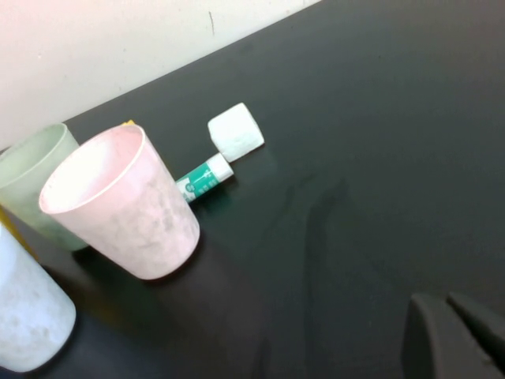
### From the camera's view, which side of the green-labelled tube should I push, right or left, to slide it away from the pink cup?
left

### After the green-labelled tube and the pink cup trade places, the green-labelled tube ends up on which side of where it started in the image, left or right?
left

